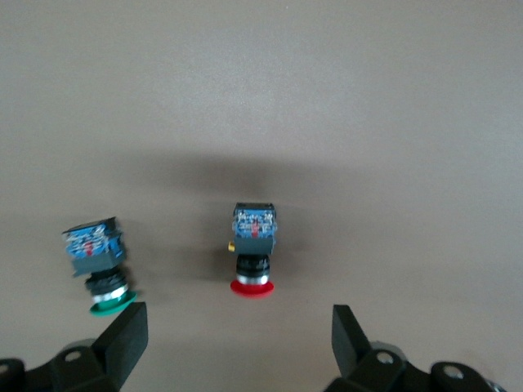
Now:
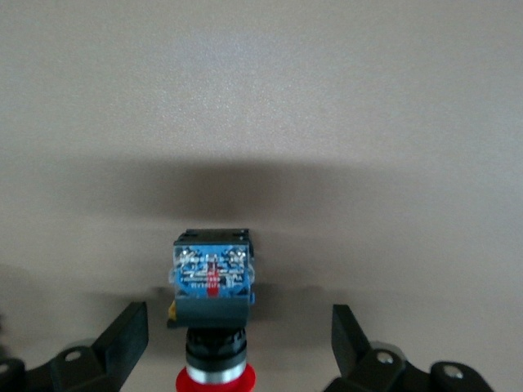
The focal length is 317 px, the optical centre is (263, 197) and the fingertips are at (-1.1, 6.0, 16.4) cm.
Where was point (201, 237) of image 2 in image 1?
[248, 205]
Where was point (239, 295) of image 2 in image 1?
[268, 237]
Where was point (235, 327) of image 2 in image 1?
[264, 254]
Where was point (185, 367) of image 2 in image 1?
[235, 276]
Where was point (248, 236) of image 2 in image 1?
[273, 207]
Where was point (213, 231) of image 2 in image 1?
[253, 203]
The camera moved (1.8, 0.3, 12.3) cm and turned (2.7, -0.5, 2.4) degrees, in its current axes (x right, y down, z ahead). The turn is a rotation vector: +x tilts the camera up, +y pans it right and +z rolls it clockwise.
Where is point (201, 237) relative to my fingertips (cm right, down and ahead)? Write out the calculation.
Same point in image 1: (248, 205)
Lens distortion: small
Corrected for the turn = (248, 205) rotated by (-2.7, 0.5, -2.4) degrees = (251, 221)
Parallax in x = 251 − 201 = 50 px
Pixels from centre = 251 − 263 = -12 px
Depth = (focal length × move right − pixels from centre × move ahead) ÷ parallax = (317 × 1.8 − (-12) × 12.3) ÷ 50 = (570.6 − (-147.6)) ÷ 50 = 718.2 ÷ 50 = 14.4 cm
Right of the camera = (x − centre x) × depth ÷ focal length = (201 − 263) × 14.4 ÷ 317 = -2.8 cm
Down from the camera = (y − centre y) × depth ÷ focal length = (237 − 197) × 14.4 ÷ 317 = 1.8 cm
Offset = (right, down, depth) − fingertips = (-2.8, 1.8, 14.4) − (-1.1, 6.0, 16.4) = (-1.7, -4.2, -2.0) cm
Between the fingers? no
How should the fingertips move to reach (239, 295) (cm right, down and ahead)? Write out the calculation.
Same point in image 1: (268, 237)
Lens distortion: small
Corrected for the turn = (268, 237) rotated by (-2.7, 0.5, -2.4) degrees = (273, 252)
Parallax in y = 252 − 295 = -43 px
Pixels from centre = 252 − 197 = 55 px
Depth = (focal length × move down − pixels from centre × move ahead) ÷ parallax = (317 × 0.3 − 55 × 12.3) ÷ (-43) = (95.1 − 676.5) ÷ (-43) = -581.4 ÷ (-43) = 13.5 cm
Right of the camera = (x − centre x) × depth ÷ focal length = (239 − 263) × 13.5 ÷ 317 = -1.0 cm
Down from the camera = (y − centre y) × depth ÷ focal length = (295 − 197) × 13.5 ÷ 317 = 4.2 cm
Offset = (right, down, depth) − fingertips = (-1.0, 4.2, 13.5) − (-1.1, 6.0, 16.4) = (0.1, -1.8, -2.9) cm
Between the fingers? no
